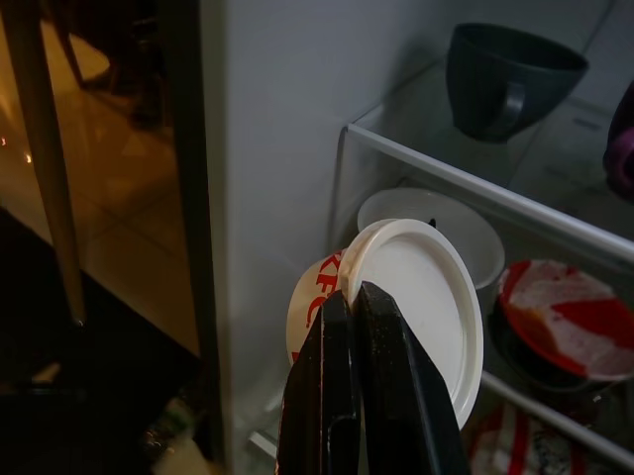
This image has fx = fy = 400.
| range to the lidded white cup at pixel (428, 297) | 0.151 m |
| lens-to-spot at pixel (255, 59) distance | 0.200 m |
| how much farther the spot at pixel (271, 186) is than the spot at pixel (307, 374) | 0.196 m |
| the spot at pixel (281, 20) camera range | 0.199 m |
